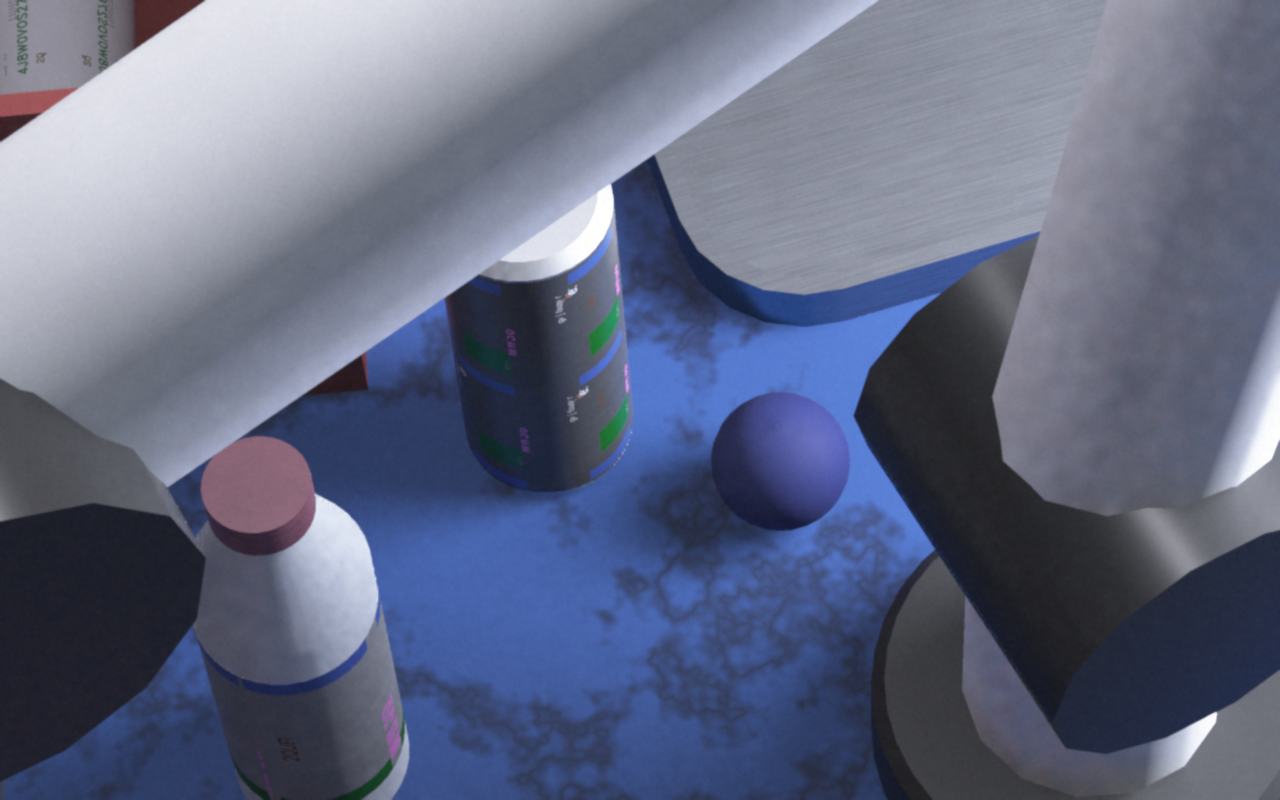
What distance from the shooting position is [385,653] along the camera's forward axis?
1296mm

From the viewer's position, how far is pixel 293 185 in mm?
866

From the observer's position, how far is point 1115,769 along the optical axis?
129.0 cm

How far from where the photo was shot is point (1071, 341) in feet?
3.698

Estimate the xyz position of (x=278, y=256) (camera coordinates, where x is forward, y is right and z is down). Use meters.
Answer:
(0.870, -0.070, -0.028)

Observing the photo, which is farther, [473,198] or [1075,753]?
[1075,753]

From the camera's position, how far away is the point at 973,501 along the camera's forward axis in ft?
3.914

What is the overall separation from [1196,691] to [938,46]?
12.91 inches

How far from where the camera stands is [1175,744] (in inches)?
50.83

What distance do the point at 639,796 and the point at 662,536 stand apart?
8.9 centimetres

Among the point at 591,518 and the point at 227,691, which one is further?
the point at 591,518

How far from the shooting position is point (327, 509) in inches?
49.09

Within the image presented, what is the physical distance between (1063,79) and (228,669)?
374mm

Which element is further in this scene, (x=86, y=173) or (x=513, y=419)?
(x=513, y=419)

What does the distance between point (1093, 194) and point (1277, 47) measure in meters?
0.089

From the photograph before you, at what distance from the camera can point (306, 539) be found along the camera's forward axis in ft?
4.035

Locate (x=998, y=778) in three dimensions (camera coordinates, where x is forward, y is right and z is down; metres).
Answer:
(1.309, 0.105, 0.110)

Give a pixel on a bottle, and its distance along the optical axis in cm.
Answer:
[295, 634], 124.4 cm
